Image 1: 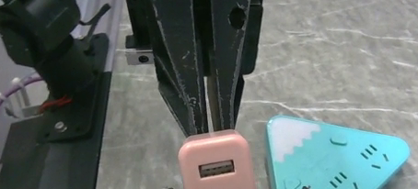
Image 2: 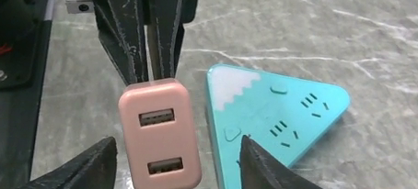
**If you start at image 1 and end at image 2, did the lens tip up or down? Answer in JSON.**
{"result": "down"}

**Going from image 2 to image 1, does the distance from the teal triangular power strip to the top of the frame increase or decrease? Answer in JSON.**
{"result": "increase"}

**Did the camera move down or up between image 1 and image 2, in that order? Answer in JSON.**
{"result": "down"}

